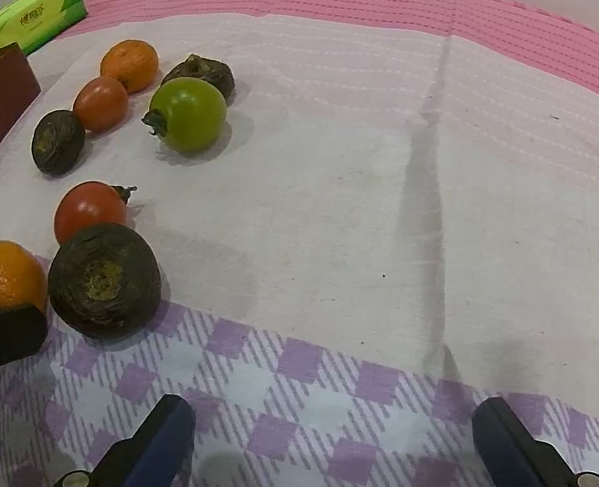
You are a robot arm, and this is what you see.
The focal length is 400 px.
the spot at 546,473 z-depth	6.2 cm
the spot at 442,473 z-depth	9.7 cm
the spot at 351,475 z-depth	10.0 cm
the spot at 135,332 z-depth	13.1 cm
